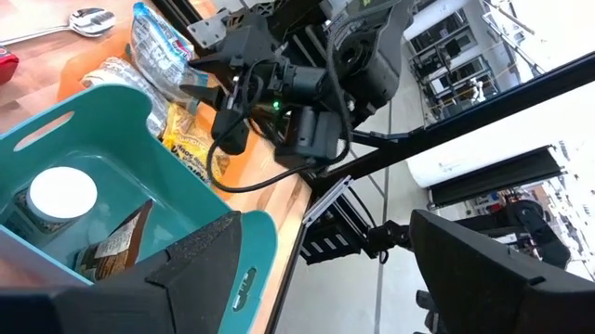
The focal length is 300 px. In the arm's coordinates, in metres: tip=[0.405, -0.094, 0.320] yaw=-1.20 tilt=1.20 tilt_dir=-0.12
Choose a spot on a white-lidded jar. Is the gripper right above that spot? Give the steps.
White-lidded jar: pixel (61, 193)
Spot straight below the gripper: (45, 320)
Gap right in the picture ≈ -0.049 m, ignoring height (the point only appears right of the landing spot because of the viewpoint)
Gap up in the picture ≈ 0.076 m
Picture right, in the arm's axes = (cos(yaw), sin(yaw)) = (cos(-1.20), sin(-1.20)) = (0.362, -0.932)
Picture up, in the arm's axes = (-sin(yaw), cos(yaw)) = (0.932, 0.362)
Move = gap right * picture right + gap up * picture up = -0.049 * (0.362, -0.932) + 0.076 * (0.932, 0.362) = (0.053, 0.073) m
Target = tip + move = (0.405, -0.094) + (0.053, 0.073) = (0.458, -0.021) m
Distance to move = sqrt(0.053^2 + 0.073^2) = 0.090 m
Lined up (within 0.02 m)? 0.090 >= 0.02, so no
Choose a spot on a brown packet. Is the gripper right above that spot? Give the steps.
Brown packet: pixel (117, 243)
Spot straight below the gripper: (45, 320)
Gap right in the picture ≈ 0.010 m
Gap up in the picture ≈ 0.057 m
Picture right, in the arm's axes = (cos(yaw), sin(yaw)) = (cos(-1.20), sin(-1.20)) = (0.362, -0.932)
Picture up, in the arm's axes = (-sin(yaw), cos(yaw)) = (0.932, 0.362)
Move = gap right * picture right + gap up * picture up = 0.010 * (0.362, -0.932) + 0.057 * (0.932, 0.362) = (0.057, 0.011) m
Target = tip + move = (0.405, -0.094) + (0.057, 0.011) = (0.462, -0.083) m
Distance to move = sqrt(0.057^2 + 0.011^2) = 0.058 m
Lined up (within 0.02 m)? 0.058 >= 0.02, so no
